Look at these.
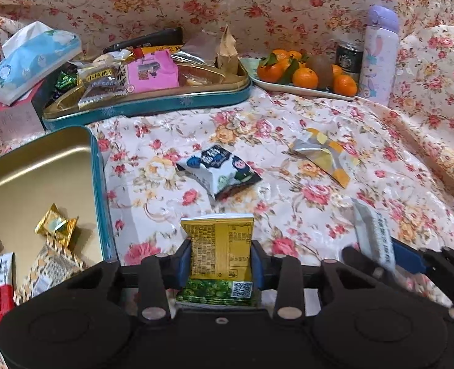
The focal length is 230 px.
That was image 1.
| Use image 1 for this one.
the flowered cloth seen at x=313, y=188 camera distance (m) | 0.210 |
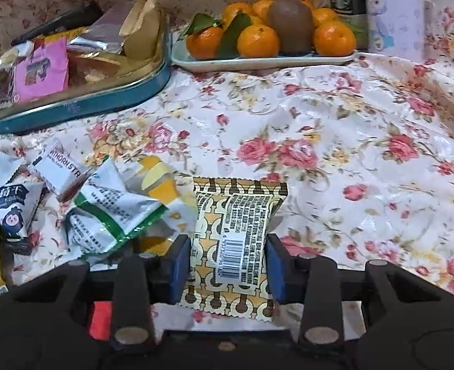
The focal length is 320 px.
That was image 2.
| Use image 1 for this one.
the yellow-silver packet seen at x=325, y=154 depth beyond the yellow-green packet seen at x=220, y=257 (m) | 0.083 |
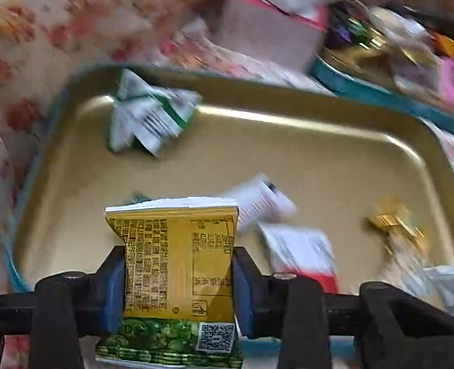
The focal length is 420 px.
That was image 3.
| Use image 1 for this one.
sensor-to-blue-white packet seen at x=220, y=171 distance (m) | 0.187 |
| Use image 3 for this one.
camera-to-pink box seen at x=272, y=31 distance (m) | 0.383 |
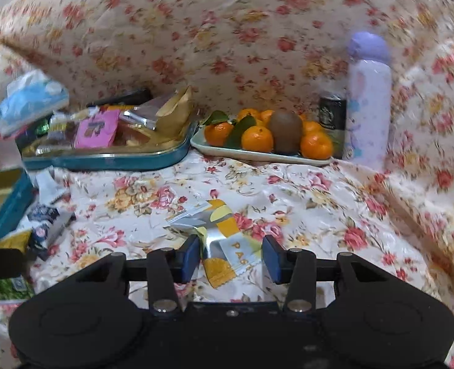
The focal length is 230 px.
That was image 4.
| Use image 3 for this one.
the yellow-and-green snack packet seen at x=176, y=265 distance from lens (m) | 0.143 |
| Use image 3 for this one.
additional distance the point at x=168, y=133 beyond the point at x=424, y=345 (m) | 0.230 |
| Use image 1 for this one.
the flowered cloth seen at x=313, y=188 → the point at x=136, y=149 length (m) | 0.184 |
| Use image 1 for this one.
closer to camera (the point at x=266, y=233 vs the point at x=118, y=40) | point at x=266, y=233 |
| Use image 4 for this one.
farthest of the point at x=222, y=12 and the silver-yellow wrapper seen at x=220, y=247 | point at x=222, y=12 |
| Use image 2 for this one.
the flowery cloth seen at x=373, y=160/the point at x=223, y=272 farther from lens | flowery cloth seen at x=373, y=160 |
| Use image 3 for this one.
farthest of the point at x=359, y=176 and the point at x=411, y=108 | point at x=411, y=108 |
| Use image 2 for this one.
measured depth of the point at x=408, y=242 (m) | 0.160 |
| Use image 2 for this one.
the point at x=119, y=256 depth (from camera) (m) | 0.171 |
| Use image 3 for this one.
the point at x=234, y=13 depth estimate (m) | 0.377 |
